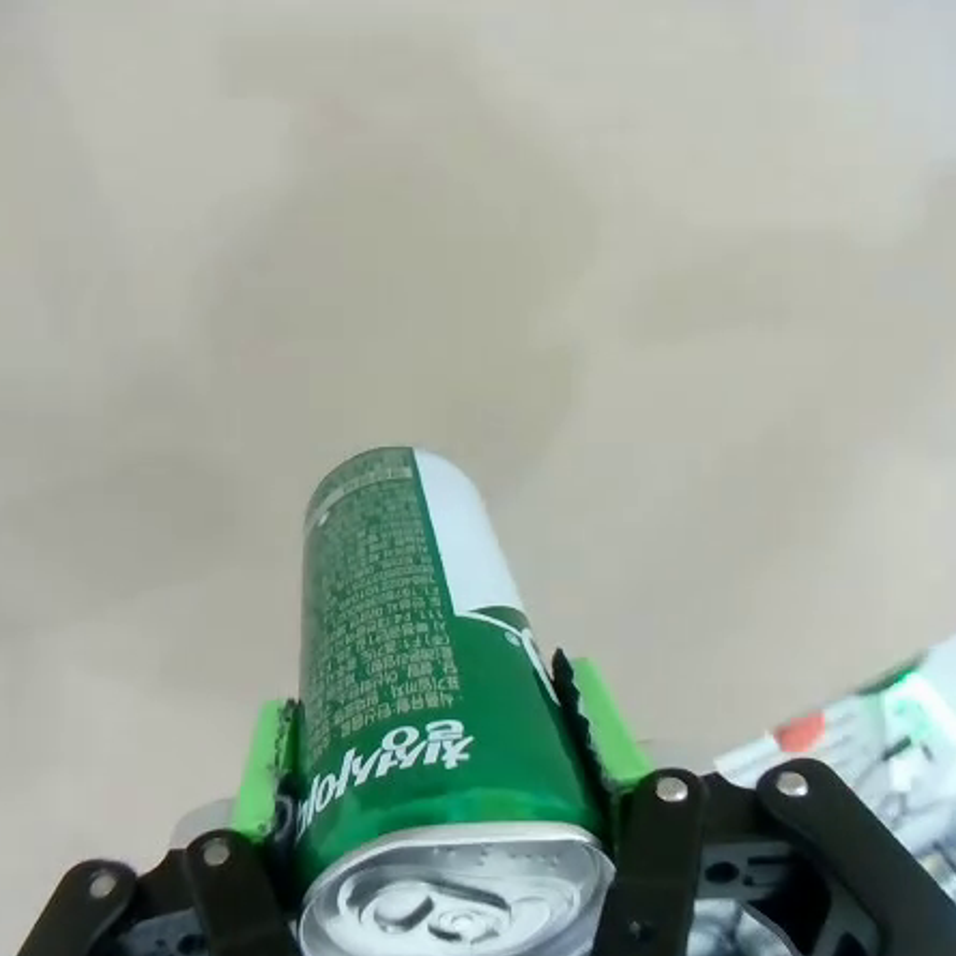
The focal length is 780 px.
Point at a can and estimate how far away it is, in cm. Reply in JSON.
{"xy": [452, 860], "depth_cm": 10.4}
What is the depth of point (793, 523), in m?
0.323
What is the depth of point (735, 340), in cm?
28.0
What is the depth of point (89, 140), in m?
0.221
